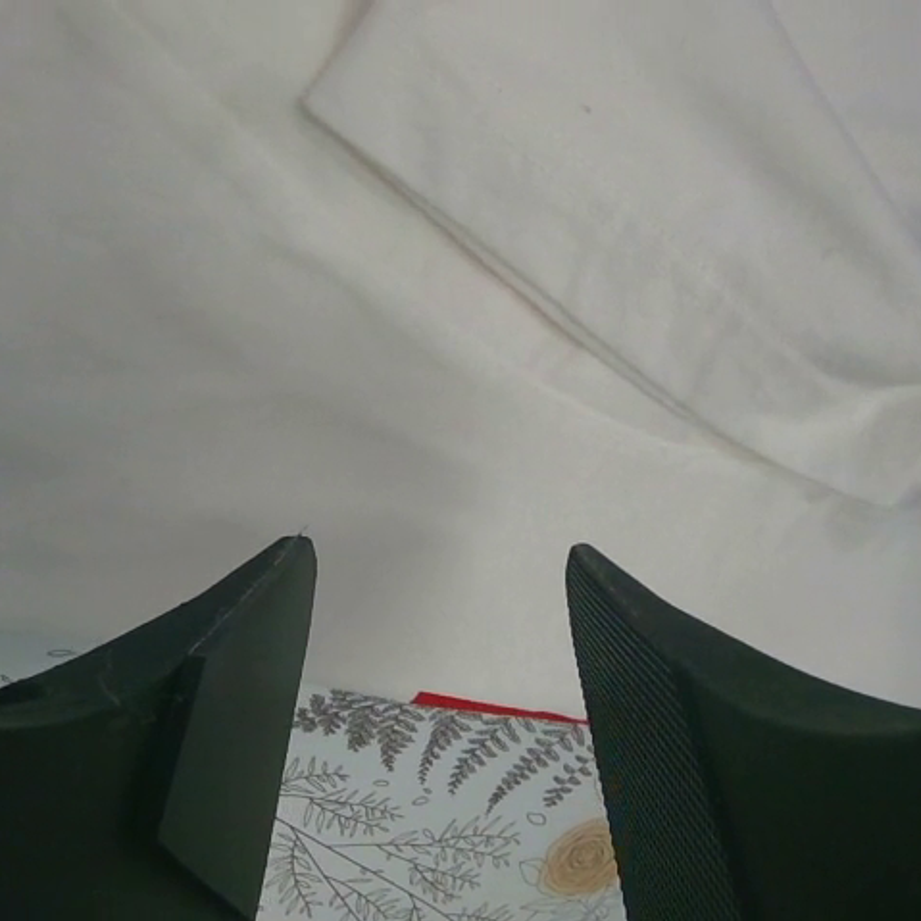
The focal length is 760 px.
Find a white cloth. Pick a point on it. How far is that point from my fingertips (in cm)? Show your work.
Where the fingertips would meet: pixel (433, 559), depth ~ 14.9 cm
White cloth: pixel (641, 158), depth ~ 17.4 cm
Forward = object depth - fingertip depth = 17.4 - 14.9 = 2.5 cm
Right of the fingertips ~ 4.8 cm
Down from the fingertips ~ -9.0 cm
Total distance = sqrt(forward**2 + right**2 + down**2) = sqrt(2.5**2 + 4.8**2 + (-9.0)**2) = 10.5 cm
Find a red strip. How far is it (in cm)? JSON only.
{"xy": [431, 700], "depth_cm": 22.3}
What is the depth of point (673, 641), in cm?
9.3
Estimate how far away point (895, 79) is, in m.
0.183
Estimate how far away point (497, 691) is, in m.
0.229
